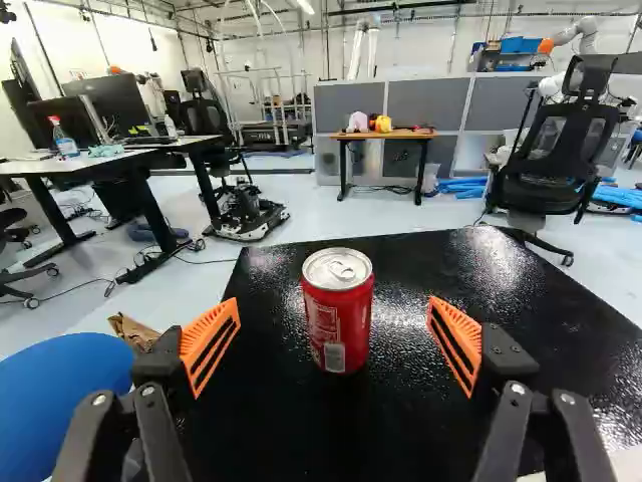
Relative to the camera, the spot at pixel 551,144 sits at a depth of 135.9 cm.
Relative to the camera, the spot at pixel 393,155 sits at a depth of 290.1 cm.
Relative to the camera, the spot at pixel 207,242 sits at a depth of 210.6 cm.
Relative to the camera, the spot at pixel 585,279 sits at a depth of 149.8 cm.
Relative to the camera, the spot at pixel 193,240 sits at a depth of 214.6 cm.
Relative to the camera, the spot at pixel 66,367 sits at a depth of 44.0 cm.
